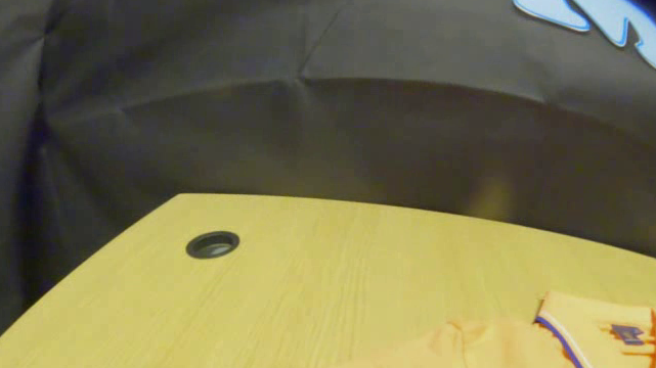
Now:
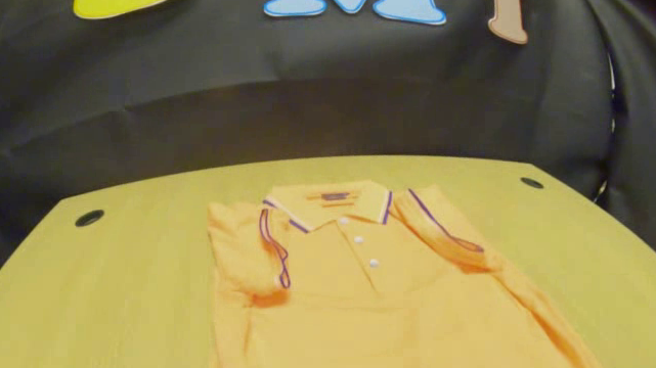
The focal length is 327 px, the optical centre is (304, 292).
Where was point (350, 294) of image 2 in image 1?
out of view
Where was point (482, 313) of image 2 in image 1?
out of view
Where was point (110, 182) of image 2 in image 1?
[257, 187]
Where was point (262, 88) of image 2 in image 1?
[521, 107]
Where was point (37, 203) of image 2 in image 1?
[151, 190]
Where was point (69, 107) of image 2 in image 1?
[211, 64]
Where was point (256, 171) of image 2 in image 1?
[497, 234]
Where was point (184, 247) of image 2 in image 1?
out of view
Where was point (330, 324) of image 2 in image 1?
out of view
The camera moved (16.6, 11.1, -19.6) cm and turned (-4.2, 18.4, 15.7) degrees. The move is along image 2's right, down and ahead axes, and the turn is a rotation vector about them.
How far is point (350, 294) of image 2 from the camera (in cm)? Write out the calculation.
Match in image 1: out of view, so can't triangulate
Estimated depth ~ 29.6 cm
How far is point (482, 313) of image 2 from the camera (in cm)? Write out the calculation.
Match in image 1: out of view, so can't triangulate
Estimated depth ~ 26.7 cm
